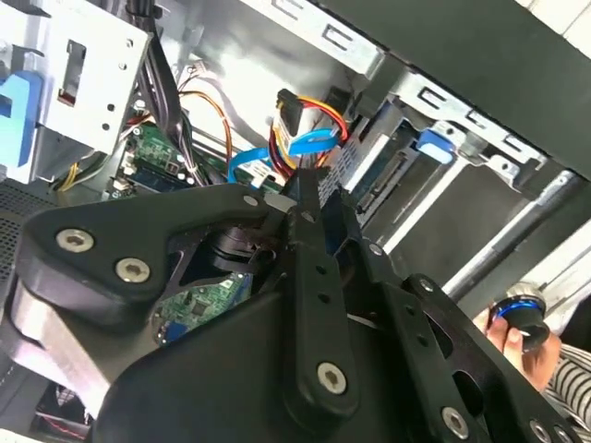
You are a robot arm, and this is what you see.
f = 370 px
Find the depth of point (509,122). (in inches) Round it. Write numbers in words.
six inches
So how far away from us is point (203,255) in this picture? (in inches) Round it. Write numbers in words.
four inches
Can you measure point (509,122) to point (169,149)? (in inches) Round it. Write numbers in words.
eleven inches
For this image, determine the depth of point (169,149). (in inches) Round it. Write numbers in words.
thirteen inches
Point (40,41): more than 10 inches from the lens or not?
nope
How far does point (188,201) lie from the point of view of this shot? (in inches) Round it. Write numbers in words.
four inches
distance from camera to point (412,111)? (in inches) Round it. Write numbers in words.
seven inches
